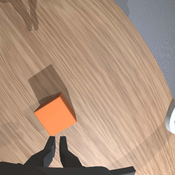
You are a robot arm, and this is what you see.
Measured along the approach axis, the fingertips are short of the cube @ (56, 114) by 8 centimetres.
